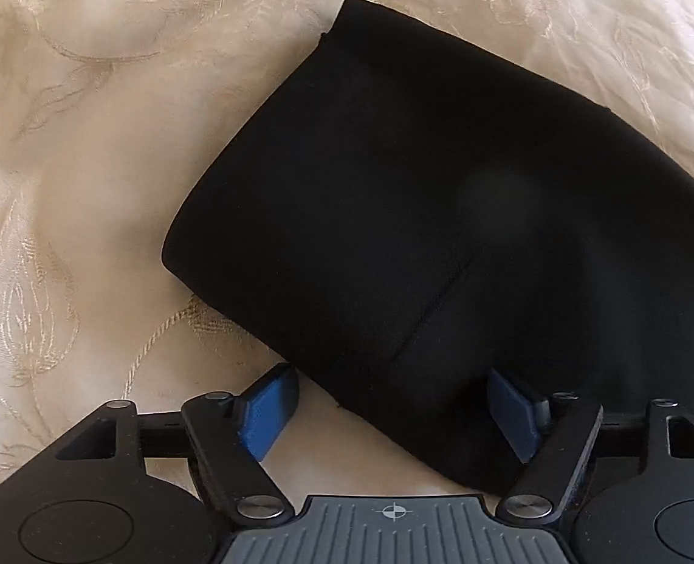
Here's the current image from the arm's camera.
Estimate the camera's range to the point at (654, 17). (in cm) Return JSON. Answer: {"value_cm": 19.9}
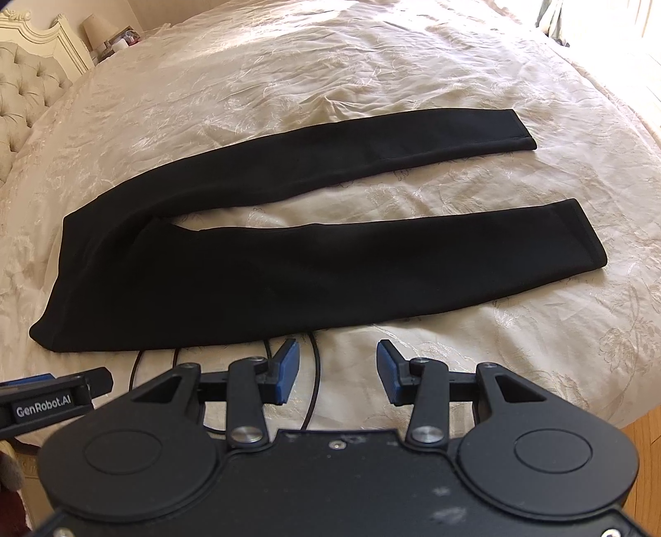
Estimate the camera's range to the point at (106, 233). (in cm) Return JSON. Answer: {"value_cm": 38.7}
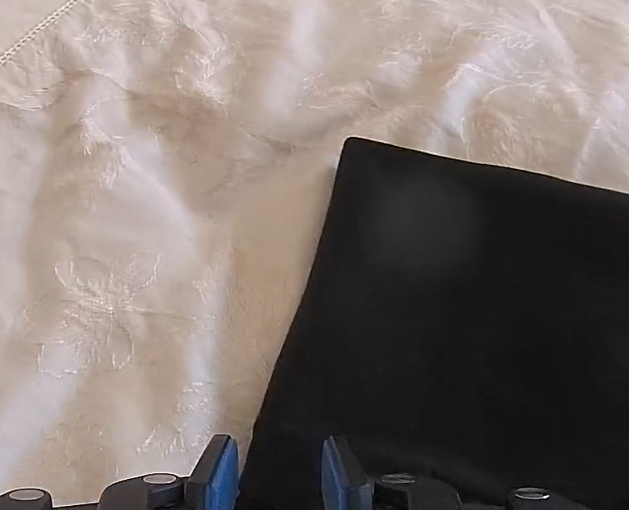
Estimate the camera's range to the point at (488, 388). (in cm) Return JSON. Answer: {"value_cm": 25.4}
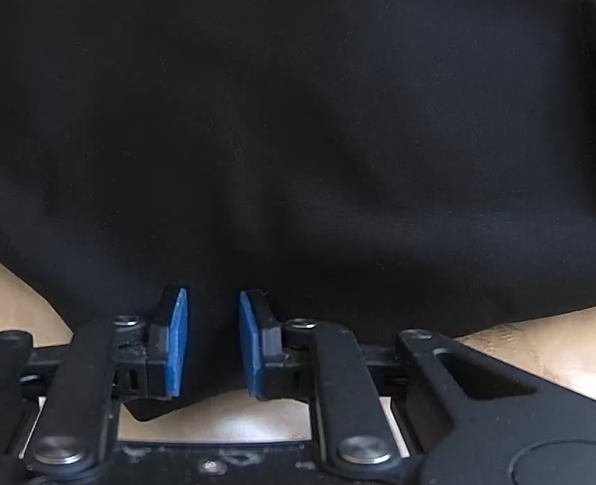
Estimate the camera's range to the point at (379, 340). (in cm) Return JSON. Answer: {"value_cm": 16.0}
